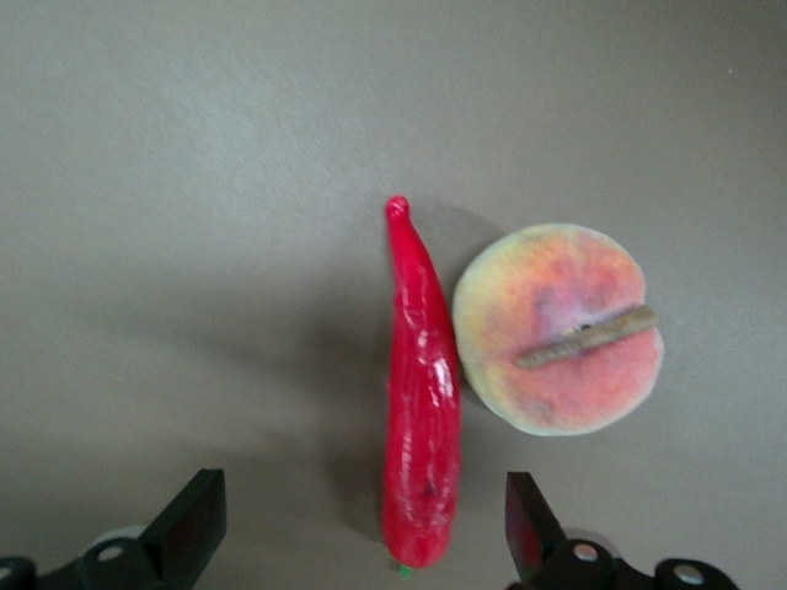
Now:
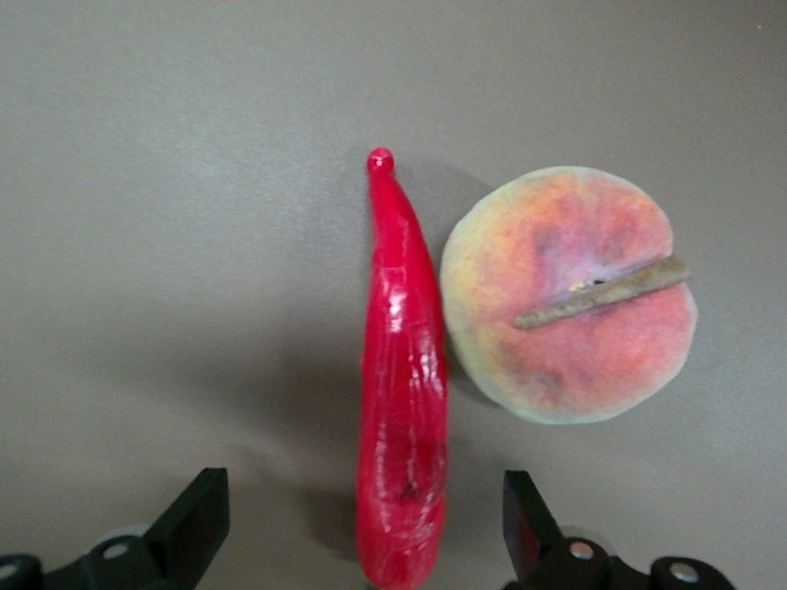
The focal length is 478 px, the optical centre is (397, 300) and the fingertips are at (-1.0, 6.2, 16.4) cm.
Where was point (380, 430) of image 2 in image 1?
[405, 443]
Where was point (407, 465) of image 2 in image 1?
[427, 470]
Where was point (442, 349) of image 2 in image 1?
[456, 376]
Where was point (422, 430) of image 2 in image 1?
[440, 443]
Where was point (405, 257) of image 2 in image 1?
[424, 301]
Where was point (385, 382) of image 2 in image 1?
[410, 406]
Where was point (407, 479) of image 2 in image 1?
[427, 481]
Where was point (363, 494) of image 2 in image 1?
[390, 492]
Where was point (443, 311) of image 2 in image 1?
[456, 345]
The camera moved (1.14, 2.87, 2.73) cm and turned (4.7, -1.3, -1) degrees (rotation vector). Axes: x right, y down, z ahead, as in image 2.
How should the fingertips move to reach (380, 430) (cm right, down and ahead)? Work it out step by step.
Match in image 1: (405, 443)
Lens distortion: small
Corrected for the turn = (405, 443) rotated by (-4.7, 1.3, 1) degrees = (413, 487)
Parallax in y = 487 - 430 = 57 px
Pixels from centre = 487 - 300 = 187 px
Depth = (focal length · move down - pixels from centre · move ahead) / parallax = (478 · 2.87 - 187 · 2.73) / 57 = (1371.86 - 510.51) / 57 = 861.35 / 57 = 15.1 cm
Right of the camera = (x - centre x) · depth / focal length = (380 - 397) · 15.1 / 478 = -0.5 cm
Down from the camera = (y - centre y) · depth / focal length = (430 - 300) · 15.1 / 478 = 4.1 cm
From the fingertips = (right, down, depth) - fingertips = (-0.5, 4.1, 15.1) - (-1.0, 6.2, 16.4) = (0.5, -2.1, -1.3) cm
Is that point where the fingertips would close? no
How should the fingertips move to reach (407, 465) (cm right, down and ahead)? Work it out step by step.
Match in image 1: (427, 470)
Lens distortion: small
Corrected for the turn = (427, 470) rotated by (-4.7, 1.3, 1) degrees = (436, 517)
Parallax in y = 517 - 465 = 52 px
Pixels from centre = 517 - 300 = 217 px
Depth = (focal length · move down - pixels from centre · move ahead) / parallax = (478 · 2.87 - 217 · 2.73) / 52 = (1371.86 - 592.41) / 52 = 779.45 / 52 = 15.0 cm
Right of the camera = (x - centre x) · depth / focal length = (407 - 397) · 15.0 / 478 = 0.3 cm
Down from the camera = (y - centre y) · depth / focal length = (465 - 300) · 15.0 / 478 = 5.2 cm
From the fingertips = (right, down, depth) - fingertips = (0.3, 5.2, 15.0) - (-1.0, 6.2, 16.4) = (1.3, -1.0, -1.4) cm
Is that point where the fingertips would close? maybe
